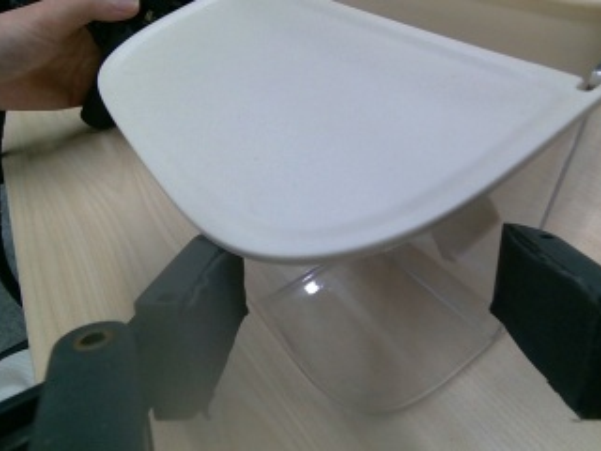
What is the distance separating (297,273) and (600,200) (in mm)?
179

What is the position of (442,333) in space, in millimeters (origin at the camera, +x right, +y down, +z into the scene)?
(65, 49, 182)

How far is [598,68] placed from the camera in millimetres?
88

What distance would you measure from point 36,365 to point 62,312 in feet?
0.099

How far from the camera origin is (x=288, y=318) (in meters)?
0.203

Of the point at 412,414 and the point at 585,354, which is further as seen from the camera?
the point at 412,414

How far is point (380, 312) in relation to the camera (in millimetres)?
195

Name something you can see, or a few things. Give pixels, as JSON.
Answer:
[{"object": "cream lid", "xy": [333, 141]}, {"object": "hinge", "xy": [594, 79]}]

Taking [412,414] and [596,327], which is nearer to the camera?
[596,327]

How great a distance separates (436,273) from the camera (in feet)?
0.675

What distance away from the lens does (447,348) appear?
6.95 inches

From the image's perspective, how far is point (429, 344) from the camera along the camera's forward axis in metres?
0.180

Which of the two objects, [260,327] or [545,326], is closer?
[545,326]

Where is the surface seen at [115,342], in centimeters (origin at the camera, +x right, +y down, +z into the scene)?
(-2.8, 1.8, 6.5)

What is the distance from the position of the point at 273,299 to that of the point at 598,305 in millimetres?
164

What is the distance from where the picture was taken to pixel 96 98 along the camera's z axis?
1.149 feet

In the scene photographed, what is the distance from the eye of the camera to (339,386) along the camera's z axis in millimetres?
174

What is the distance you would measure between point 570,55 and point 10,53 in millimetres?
326
